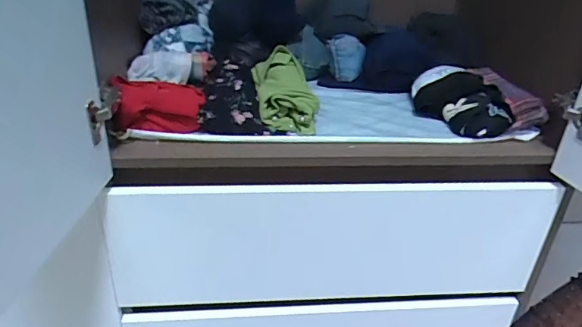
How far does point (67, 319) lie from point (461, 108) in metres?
0.790

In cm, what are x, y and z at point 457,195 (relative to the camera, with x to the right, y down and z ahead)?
(27.3, 5.3, 75.3)

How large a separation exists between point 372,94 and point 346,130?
0.189 metres

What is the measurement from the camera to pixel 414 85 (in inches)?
35.27

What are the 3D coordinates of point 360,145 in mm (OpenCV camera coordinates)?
(112, -29, 743)

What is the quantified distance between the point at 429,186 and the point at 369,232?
0.126 metres

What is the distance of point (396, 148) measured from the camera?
74.6 cm

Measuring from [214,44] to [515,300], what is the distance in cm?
79.4

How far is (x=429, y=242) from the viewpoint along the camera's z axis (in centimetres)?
80.7

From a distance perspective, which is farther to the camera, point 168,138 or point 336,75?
point 336,75

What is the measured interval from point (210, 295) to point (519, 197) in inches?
21.99

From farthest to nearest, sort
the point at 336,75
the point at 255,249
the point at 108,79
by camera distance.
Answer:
the point at 336,75 → the point at 255,249 → the point at 108,79

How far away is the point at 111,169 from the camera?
67.9 centimetres

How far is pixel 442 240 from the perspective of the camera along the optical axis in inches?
31.83

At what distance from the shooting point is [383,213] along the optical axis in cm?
75.7

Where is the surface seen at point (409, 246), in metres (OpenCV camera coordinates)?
(0.209, 0.146, 0.808)

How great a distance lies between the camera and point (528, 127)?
0.781m

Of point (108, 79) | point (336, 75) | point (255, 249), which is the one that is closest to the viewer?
point (108, 79)

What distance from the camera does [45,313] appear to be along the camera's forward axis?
79.4 cm

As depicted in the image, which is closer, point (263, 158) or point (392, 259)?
point (263, 158)

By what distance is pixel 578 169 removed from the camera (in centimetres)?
73.9

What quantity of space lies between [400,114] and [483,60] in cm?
30.4

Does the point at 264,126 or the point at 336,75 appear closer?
the point at 264,126
